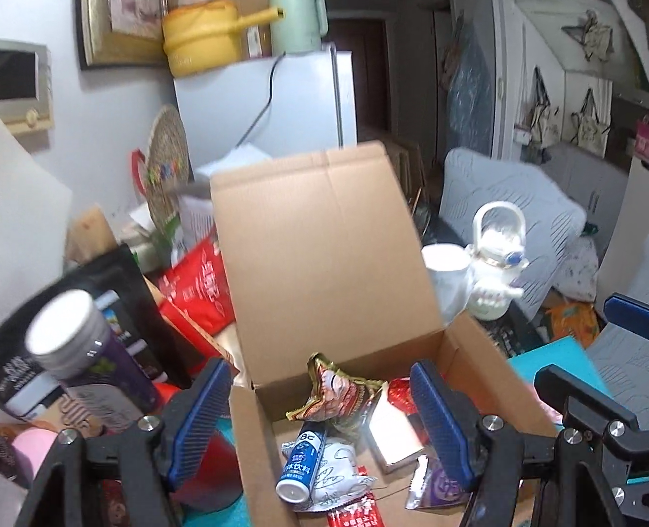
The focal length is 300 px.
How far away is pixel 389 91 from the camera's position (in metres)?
3.18

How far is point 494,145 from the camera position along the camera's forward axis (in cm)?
157.8

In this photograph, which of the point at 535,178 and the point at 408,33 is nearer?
the point at 535,178

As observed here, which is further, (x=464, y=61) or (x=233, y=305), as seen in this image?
(x=464, y=61)

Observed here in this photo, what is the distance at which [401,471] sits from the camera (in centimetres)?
27.5

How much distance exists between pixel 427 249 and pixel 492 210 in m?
0.13

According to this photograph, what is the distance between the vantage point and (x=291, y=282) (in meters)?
0.32

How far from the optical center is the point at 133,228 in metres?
0.51

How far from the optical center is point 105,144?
48.2 centimetres

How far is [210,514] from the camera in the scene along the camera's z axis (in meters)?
0.24

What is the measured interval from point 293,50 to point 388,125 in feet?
10.37

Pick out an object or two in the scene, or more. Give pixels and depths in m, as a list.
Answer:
- white kettle-shaped bottle (497, 262): 0.404 m
- blue drink bottle (302, 457): 0.228 m
- purple jar (86, 356): 0.131 m
- open cardboard box (329, 268): 0.330 m
- gold-edged snack bag (338, 394): 0.270 m

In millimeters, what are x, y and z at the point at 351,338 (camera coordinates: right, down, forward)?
(29, 79, 316)

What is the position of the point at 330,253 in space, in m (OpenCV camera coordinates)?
(0.007, -0.011, 0.335)

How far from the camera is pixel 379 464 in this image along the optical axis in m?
0.28

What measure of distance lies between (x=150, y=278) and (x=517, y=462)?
23.78 inches

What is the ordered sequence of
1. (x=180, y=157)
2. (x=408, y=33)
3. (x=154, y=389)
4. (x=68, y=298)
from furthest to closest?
(x=408, y=33)
(x=180, y=157)
(x=154, y=389)
(x=68, y=298)

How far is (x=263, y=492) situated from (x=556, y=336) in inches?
56.29
